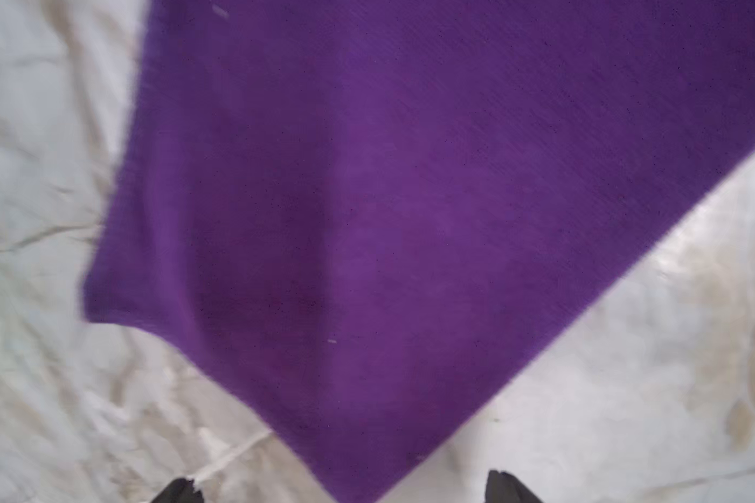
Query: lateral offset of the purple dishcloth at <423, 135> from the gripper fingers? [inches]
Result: 0.9 inches to the right
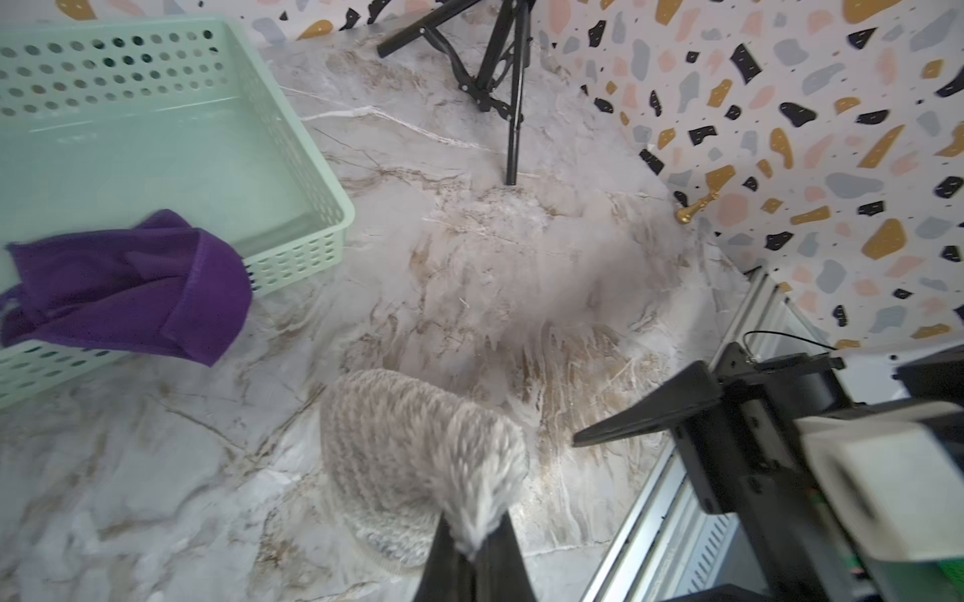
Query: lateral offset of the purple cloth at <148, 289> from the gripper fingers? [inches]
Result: 9.5 inches to the left
